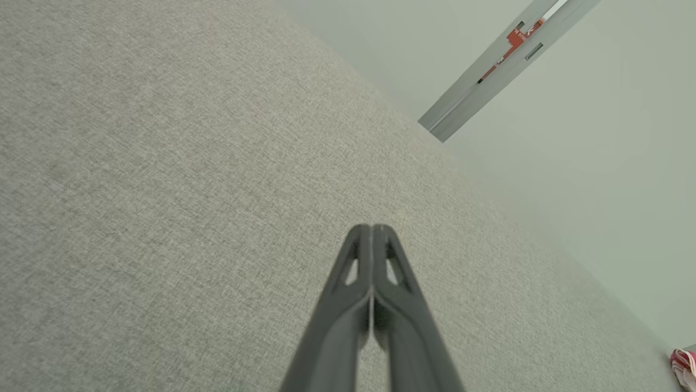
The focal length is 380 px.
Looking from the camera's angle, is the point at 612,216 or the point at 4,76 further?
the point at 612,216

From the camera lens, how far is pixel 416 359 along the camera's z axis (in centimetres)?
6.5

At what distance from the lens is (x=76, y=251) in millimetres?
150

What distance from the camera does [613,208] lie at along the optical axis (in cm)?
80.1

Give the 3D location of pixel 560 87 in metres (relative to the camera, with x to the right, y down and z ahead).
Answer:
(0.397, -0.202, 0.693)

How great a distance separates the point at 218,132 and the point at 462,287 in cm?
19.9

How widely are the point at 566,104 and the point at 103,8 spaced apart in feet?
2.42

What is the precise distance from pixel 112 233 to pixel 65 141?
51mm

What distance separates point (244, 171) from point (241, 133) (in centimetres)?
3.1

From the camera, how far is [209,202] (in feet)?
0.64

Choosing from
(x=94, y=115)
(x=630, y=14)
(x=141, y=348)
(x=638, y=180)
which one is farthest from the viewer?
(x=638, y=180)

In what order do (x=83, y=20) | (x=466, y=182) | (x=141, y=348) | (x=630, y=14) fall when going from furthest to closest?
(x=630, y=14) > (x=466, y=182) > (x=83, y=20) > (x=141, y=348)

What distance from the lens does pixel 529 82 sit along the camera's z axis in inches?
27.49

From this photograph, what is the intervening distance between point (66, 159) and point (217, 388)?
0.394 feet

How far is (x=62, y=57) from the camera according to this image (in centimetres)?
20.1

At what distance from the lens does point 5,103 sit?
0.554 ft

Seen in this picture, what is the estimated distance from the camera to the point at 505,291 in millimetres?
307

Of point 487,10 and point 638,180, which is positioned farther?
point 638,180

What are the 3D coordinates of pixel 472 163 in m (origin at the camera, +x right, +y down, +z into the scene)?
(0.274, -0.073, 0.817)

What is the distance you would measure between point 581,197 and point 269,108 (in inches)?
30.67

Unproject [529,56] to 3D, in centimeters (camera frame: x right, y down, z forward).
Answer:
(32.6, -25.1, 67.1)

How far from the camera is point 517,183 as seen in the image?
0.82 meters
